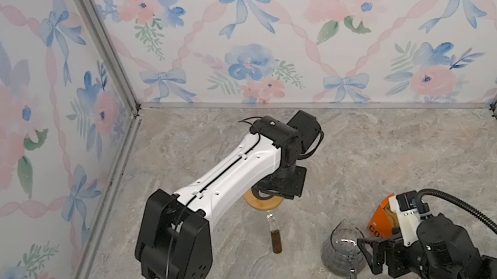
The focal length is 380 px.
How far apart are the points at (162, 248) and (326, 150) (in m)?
0.686
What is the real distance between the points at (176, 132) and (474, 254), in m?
0.899
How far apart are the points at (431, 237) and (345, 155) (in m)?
0.569
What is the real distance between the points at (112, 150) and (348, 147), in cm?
72.5
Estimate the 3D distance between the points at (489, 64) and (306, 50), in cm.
57.0
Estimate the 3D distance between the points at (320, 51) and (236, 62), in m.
0.256
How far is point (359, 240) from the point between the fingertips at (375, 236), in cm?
5.4
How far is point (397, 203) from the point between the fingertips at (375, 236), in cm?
11.7
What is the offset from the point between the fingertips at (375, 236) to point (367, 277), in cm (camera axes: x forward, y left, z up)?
11.9, -0.5, -12.5
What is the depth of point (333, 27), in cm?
107.9
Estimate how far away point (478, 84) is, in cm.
122.8
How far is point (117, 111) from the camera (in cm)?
119.9
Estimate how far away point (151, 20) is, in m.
1.049
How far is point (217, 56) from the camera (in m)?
1.151
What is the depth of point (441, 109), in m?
1.250
